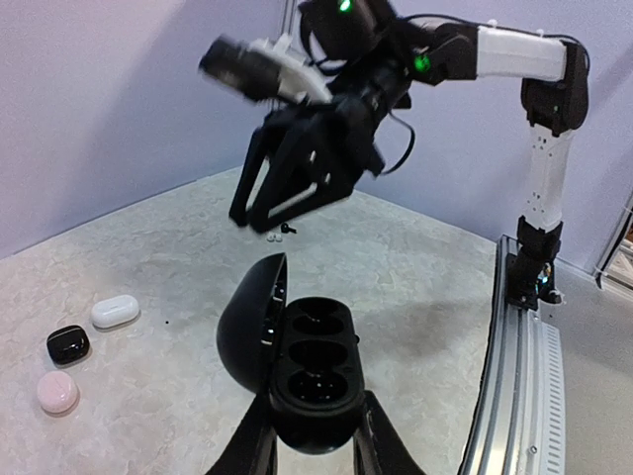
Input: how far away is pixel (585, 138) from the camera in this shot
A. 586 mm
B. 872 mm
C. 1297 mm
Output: A
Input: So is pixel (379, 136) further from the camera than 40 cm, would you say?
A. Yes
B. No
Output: A
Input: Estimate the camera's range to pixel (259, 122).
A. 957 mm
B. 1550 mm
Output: A
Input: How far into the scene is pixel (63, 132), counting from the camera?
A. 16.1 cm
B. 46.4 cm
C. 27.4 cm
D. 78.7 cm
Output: B
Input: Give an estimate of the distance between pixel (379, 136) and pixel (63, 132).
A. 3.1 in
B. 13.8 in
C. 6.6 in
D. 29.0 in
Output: D
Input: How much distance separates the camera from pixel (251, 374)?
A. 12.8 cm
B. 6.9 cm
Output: B
